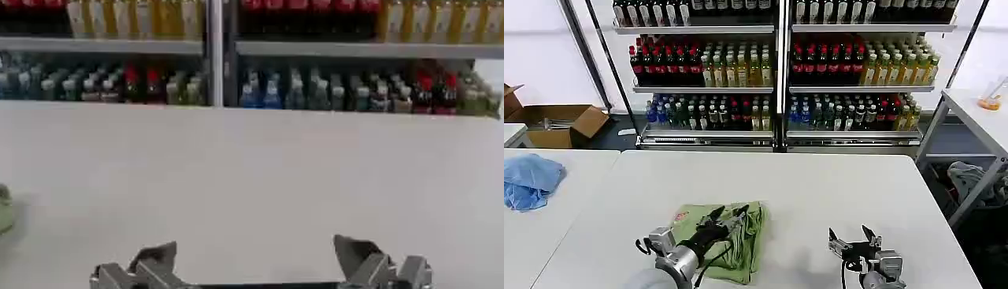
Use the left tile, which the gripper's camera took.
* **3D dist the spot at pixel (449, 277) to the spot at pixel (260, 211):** 172 millimetres
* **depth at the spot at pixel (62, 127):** 541 millimetres
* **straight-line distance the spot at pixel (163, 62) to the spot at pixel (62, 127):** 986 millimetres
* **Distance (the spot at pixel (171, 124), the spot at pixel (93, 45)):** 855 millimetres
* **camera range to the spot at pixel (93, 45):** 1268 millimetres
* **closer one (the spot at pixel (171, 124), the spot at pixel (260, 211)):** the spot at pixel (260, 211)
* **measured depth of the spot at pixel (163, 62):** 1484 millimetres
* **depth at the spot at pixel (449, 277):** 314 millimetres
